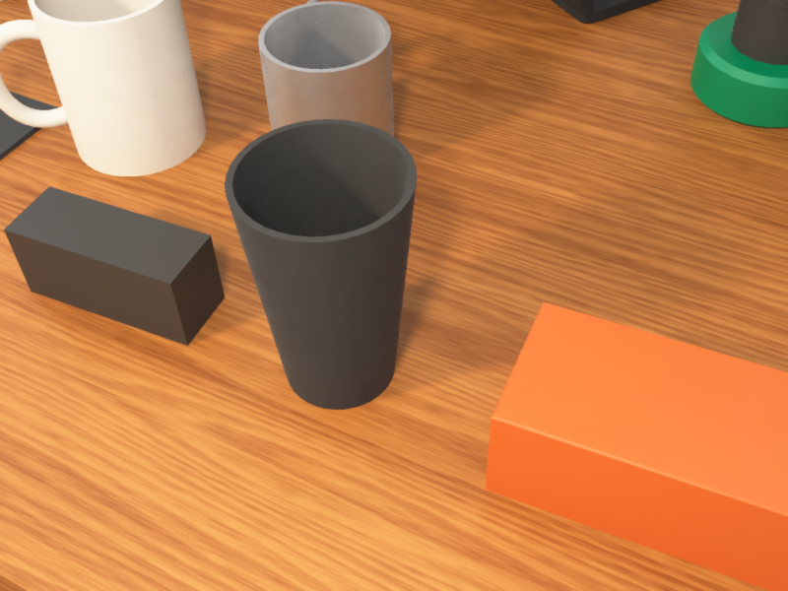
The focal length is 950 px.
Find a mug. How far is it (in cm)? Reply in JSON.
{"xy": [328, 47], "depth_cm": 54.5}
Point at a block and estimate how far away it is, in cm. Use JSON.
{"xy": [117, 264], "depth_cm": 43.5}
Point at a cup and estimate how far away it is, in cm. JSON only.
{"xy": [332, 277], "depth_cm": 35.4}
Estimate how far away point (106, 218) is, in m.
0.458
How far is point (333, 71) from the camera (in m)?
0.479
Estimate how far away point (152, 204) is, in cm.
53.0
